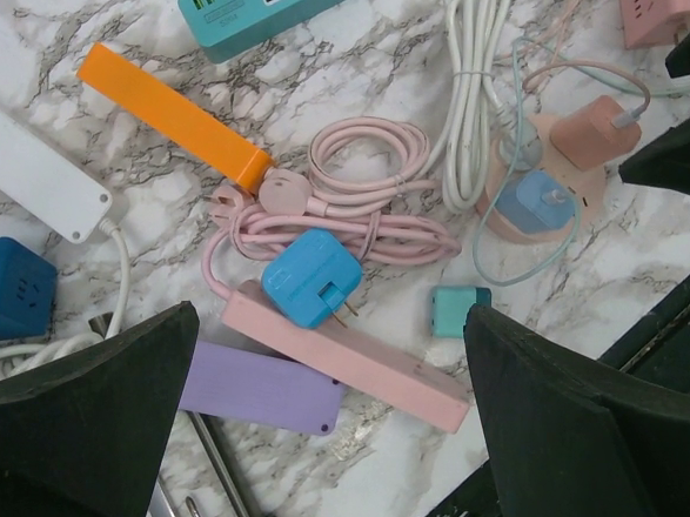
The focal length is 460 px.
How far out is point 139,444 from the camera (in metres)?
0.109

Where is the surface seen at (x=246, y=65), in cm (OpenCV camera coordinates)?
(-8.4, -16.4, 39.1)

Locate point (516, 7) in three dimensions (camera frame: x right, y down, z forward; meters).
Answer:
(0.147, -0.215, 0.389)

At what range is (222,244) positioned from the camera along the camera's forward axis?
0.390 metres

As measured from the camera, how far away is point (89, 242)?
0.390m

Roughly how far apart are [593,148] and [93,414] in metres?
0.348

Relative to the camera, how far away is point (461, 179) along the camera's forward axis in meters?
0.318

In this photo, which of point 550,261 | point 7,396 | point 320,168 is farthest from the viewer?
point 550,261

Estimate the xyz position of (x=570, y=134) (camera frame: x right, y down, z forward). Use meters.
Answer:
(0.166, -0.091, 0.334)

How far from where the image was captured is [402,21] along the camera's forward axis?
0.390 meters

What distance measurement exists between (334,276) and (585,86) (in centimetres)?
27.3

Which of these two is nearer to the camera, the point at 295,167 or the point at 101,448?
the point at 101,448

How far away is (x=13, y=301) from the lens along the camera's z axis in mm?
334

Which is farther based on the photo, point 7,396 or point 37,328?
point 37,328

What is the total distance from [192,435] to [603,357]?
0.356 m

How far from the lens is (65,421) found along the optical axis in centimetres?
8.1

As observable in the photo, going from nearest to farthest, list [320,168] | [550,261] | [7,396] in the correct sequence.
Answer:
[7,396] < [320,168] < [550,261]

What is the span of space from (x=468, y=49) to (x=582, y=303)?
0.229m

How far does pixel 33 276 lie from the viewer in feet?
1.172

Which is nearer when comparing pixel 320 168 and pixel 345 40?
pixel 320 168

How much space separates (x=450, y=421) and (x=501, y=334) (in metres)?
0.253

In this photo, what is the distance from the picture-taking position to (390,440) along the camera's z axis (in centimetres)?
38.7

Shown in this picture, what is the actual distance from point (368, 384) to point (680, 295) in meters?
0.282
